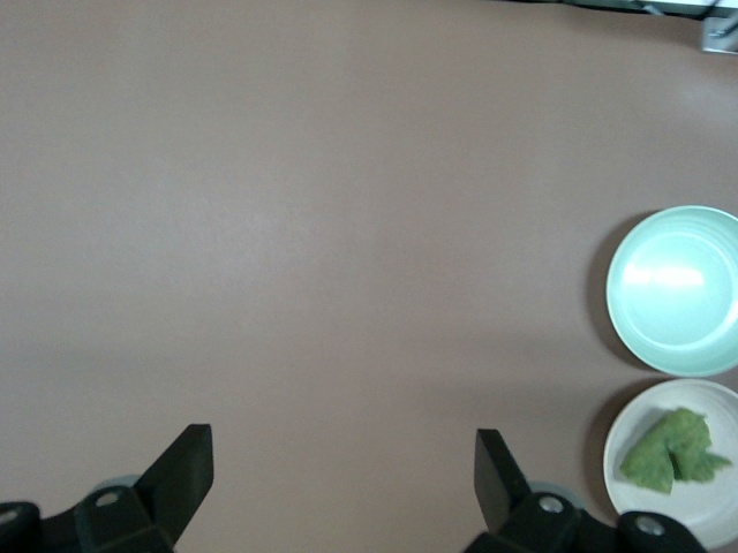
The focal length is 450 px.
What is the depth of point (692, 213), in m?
0.516
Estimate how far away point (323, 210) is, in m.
0.538
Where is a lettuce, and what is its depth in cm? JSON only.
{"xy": [675, 451], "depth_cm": 52.0}
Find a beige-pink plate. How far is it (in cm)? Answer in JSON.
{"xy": [692, 512], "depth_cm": 53.5}
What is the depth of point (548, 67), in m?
0.535
